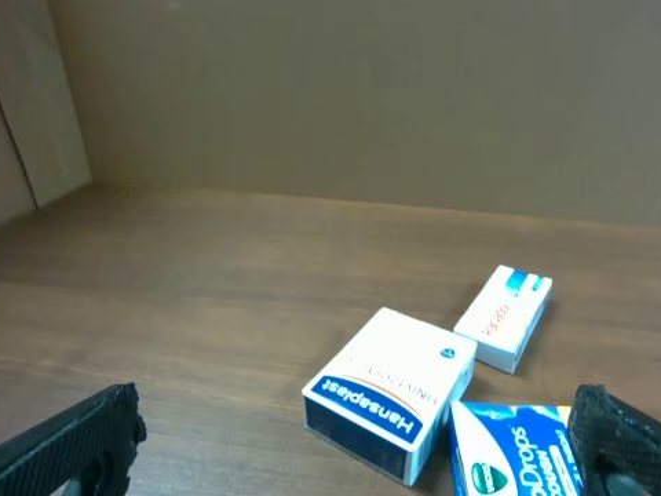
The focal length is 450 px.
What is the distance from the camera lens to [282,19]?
53.6cm

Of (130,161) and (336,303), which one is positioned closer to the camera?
(336,303)

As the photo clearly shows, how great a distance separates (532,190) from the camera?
1.849 feet

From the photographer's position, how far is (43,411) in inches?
12.62

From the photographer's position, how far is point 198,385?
0.337 metres

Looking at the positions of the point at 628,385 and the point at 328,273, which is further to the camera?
the point at 328,273

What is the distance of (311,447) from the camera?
287 mm

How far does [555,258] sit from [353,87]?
0.316 meters

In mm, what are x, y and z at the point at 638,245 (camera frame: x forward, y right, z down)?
(510, 369, -3)

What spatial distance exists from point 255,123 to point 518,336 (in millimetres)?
436

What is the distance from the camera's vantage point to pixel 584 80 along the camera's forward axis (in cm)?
48.8

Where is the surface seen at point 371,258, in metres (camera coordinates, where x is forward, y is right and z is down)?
(0.495, 0.046, 0.011)

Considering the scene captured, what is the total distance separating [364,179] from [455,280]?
21.9 centimetres

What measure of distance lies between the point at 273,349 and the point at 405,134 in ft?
1.094

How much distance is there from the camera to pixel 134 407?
0.318 ft

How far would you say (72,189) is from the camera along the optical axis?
0.677 m

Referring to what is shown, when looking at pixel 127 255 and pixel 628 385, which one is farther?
pixel 127 255
